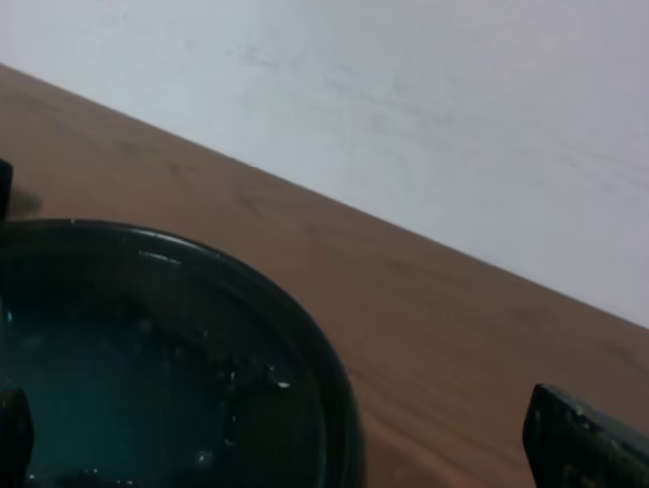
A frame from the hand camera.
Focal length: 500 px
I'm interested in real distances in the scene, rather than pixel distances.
Query: What's the spatial distance between the spot at pixel (114, 280) and the spot at pixel (150, 436)?
Result: Approx. 15.6 centimetres
Query: distance camera the spot at pixel (202, 99)
Result: Approx. 69.3 centimetres
Query: Need depth of the spot at pixel (73, 175) from the camera.
Result: Approx. 54.0 centimetres
Query: dist the spot at pixel (202, 99) to the spot at pixel (79, 235)?
Result: Approx. 34.3 centimetres
Query: which of the spot at pixel (150, 436) and the spot at pixel (327, 102) does the camera see from farther away
Result: The spot at pixel (327, 102)
Query: Depth reading at the spot at pixel (114, 280)?
Result: Approx. 39.1 centimetres
Query: Need depth of the spot at pixel (84, 362) from the camera.
Result: Approx. 31.0 centimetres
Query: I want to know how far the spot at pixel (79, 235) is from the camera.
Result: Approx. 41.6 centimetres
